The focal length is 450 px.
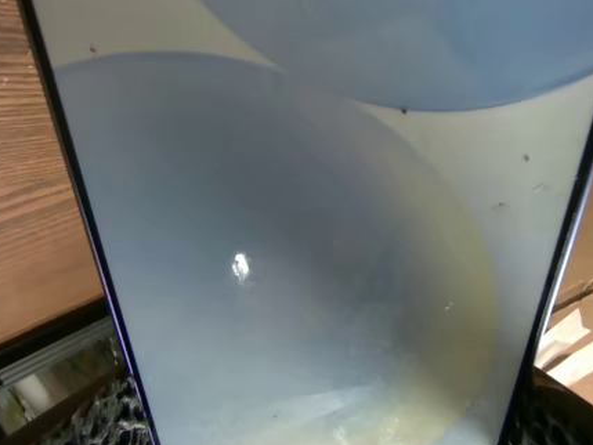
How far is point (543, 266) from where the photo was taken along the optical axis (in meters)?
0.07

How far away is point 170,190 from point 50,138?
0.556ft

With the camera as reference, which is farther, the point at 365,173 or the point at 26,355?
the point at 26,355

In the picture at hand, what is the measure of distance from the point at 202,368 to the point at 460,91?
6.5 cm

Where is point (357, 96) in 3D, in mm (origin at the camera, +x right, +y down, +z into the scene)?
(8, -17, 62)

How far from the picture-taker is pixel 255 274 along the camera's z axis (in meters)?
0.08

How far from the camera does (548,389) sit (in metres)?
0.07

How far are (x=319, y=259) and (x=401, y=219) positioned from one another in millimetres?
15

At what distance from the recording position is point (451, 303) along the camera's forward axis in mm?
73

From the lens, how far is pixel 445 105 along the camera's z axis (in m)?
0.06

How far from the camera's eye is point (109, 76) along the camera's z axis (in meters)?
0.06

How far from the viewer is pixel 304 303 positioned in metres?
0.08

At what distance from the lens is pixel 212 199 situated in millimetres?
71

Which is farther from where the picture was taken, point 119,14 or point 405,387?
point 405,387

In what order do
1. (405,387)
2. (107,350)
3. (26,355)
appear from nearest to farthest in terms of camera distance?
(405,387), (26,355), (107,350)

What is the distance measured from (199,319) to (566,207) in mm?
62

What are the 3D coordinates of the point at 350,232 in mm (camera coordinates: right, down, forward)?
(9, 2, 70)

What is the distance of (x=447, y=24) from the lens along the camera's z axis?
5.6 cm

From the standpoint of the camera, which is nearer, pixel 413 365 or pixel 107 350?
pixel 413 365

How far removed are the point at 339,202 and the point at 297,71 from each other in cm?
2.0

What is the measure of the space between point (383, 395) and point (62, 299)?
0.35m

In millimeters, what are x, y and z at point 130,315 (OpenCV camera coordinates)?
(-29, 16, 81)

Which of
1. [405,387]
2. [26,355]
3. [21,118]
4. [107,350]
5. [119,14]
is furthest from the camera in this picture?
[107,350]
